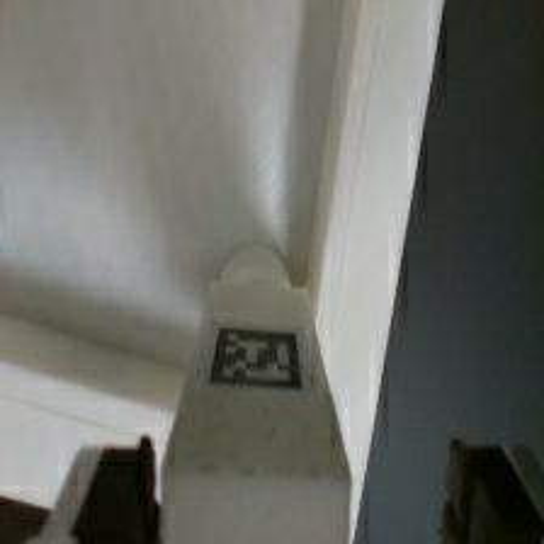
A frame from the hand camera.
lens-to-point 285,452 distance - 6.6 centimetres
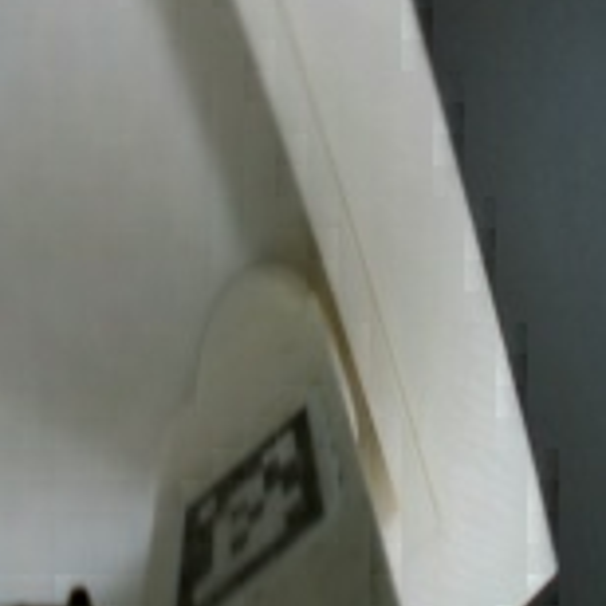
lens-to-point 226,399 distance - 10.2 centimetres
